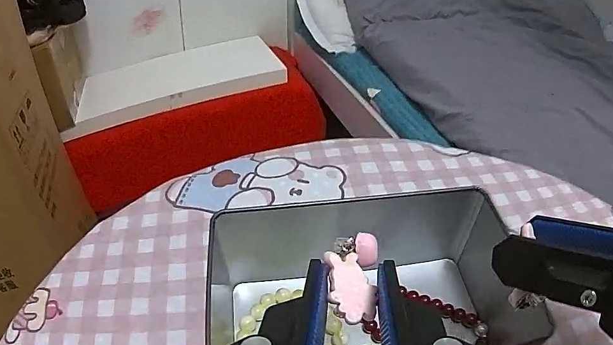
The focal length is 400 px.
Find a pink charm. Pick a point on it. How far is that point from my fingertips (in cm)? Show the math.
Where the fingertips would meet: pixel (351, 277), depth ≈ 13.1 cm
Pink charm: pixel (355, 298), depth ≈ 11.9 cm
Ahead = object depth - fingertip depth = 11.9 - 13.1 = -1.2 cm
Right of the fingertips ≈ 0.1 cm
Down from the fingertips ≈ 0.4 cm
Straight-line distance = sqrt(ahead^2 + right^2 + down^2) = sqrt((-1.2)^2 + 0.1^2 + 0.4^2) = 1.3 cm
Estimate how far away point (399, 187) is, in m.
0.298
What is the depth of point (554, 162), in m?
0.683
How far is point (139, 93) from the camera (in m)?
0.984
